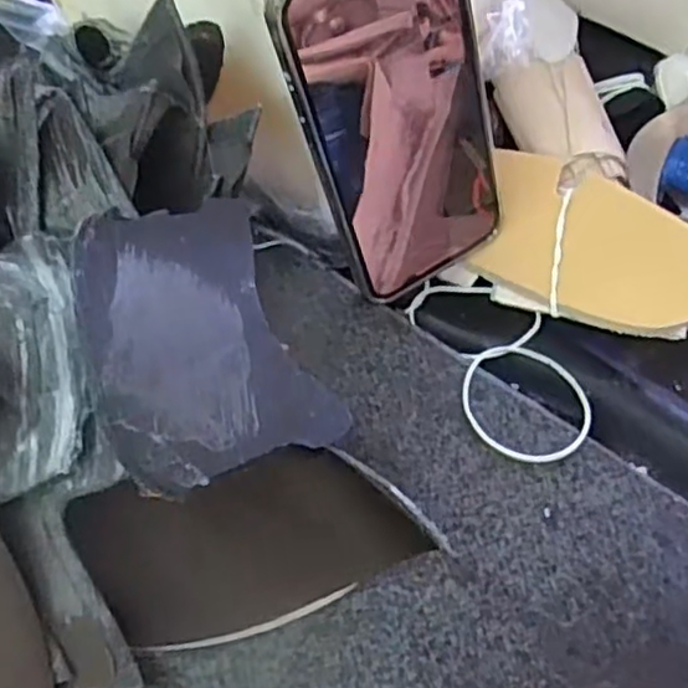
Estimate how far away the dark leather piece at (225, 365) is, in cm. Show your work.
Endpoints: (110, 218), (200, 487)
Real size ≈ 8.6 cm
Size in pixels = √((200 − 110)² + (487 − 218)²) = 284 px
Focal length ≈ 790 px
Distance from the camera = focal length × real size ÷ size in pixels = 790 × 8.6 ÷ 284 = 23.9 cm
